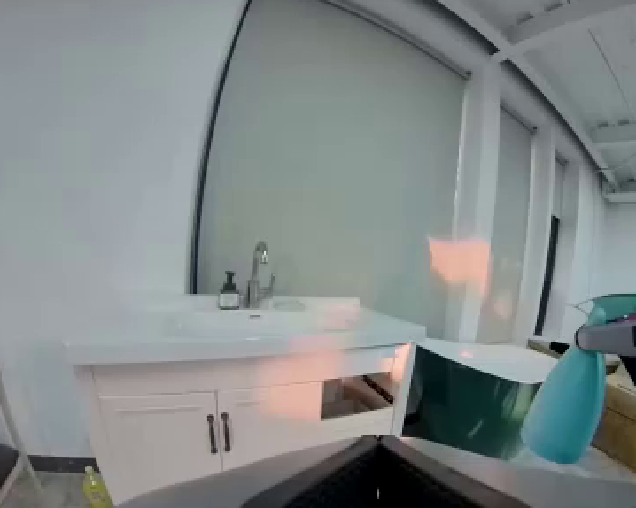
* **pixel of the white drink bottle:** white drink bottle not visible
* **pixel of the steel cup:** no steel cup in view
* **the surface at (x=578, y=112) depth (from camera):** 190 cm
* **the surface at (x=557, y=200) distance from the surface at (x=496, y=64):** 173 cm
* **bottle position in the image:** (x=573, y=400)
